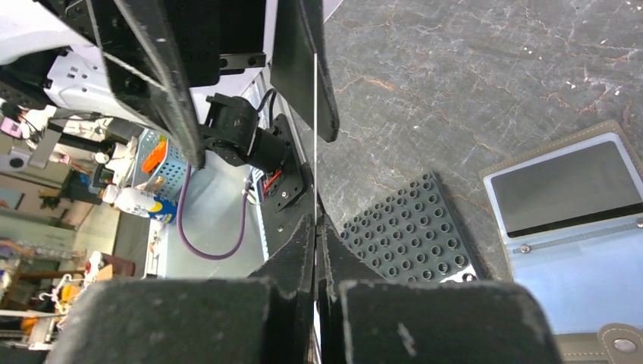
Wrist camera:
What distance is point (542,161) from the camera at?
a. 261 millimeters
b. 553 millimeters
a

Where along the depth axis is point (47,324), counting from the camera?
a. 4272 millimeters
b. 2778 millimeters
b

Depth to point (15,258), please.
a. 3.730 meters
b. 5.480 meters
a

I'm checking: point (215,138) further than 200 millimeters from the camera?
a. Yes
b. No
a

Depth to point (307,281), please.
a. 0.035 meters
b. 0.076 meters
b

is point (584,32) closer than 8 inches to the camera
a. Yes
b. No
b

